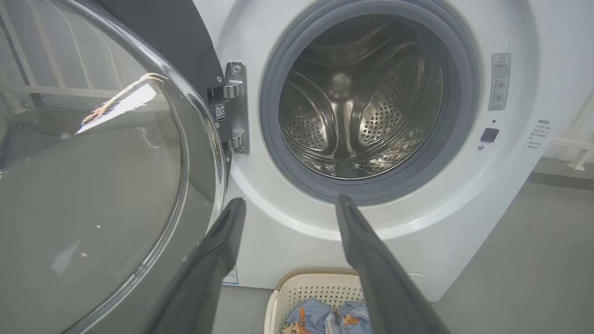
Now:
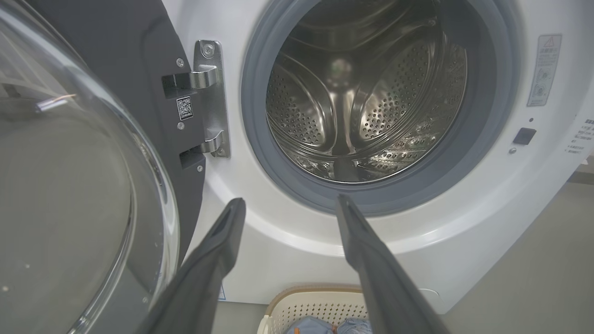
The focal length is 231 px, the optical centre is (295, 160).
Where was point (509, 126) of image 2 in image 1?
[475, 127]
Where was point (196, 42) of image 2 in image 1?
[228, 64]
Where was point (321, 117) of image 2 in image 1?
[324, 124]
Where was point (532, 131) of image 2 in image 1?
[496, 131]
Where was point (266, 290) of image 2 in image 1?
[275, 275]
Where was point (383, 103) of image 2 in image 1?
[379, 111]
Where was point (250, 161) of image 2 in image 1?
[265, 156]
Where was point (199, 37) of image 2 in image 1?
[230, 60]
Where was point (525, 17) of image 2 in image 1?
[479, 42]
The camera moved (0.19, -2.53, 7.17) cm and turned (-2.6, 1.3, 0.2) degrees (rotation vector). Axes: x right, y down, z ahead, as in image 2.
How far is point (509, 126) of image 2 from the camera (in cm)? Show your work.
In image 1: (475, 127)
Lens distortion: too large to triangulate
Estimated depth ≈ 27.6 cm
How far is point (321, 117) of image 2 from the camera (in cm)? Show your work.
In image 1: (324, 124)
Lens distortion: small
Corrected for the turn = (324, 124) rotated by (2.6, -1.3, -0.2) degrees = (319, 113)
Parallax in y = 113 − 117 = -4 px, too small to triangulate
Estimated depth ≈ 61.5 cm
